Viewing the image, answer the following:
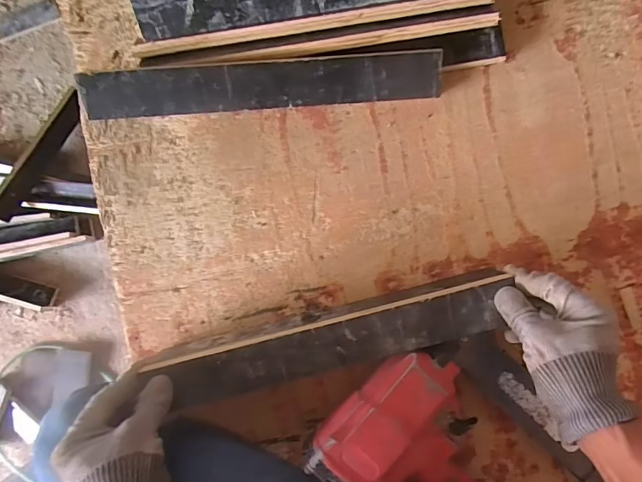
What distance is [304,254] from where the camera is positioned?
0.471m

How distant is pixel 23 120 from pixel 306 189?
1131 mm

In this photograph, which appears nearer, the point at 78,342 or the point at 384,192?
the point at 384,192

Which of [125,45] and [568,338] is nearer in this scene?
[568,338]

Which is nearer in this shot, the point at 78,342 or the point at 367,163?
the point at 367,163

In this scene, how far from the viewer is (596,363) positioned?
316 mm

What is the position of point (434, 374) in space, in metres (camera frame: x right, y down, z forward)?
(0.112, 0.131, 0.406)

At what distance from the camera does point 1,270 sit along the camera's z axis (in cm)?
118.4

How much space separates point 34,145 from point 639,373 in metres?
1.394

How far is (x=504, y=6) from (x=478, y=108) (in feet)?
0.396

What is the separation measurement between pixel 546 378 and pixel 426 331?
0.109m

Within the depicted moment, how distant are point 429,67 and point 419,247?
7.53 inches

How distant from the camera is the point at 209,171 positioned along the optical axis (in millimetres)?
482

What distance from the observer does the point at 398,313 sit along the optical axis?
397mm

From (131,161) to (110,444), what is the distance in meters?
0.294

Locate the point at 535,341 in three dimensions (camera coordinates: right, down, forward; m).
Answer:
(0.179, 0.083, 0.339)

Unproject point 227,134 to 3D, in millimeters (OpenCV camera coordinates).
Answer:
(-105, -120, 480)

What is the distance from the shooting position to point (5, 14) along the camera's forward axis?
4.044 ft

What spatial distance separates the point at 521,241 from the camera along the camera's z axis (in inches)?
17.79

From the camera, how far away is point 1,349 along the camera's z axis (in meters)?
1.198

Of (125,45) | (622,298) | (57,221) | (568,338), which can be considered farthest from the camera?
(57,221)

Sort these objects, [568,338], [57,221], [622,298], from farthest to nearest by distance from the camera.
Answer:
[57,221] → [622,298] → [568,338]

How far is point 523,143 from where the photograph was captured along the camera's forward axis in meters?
0.456
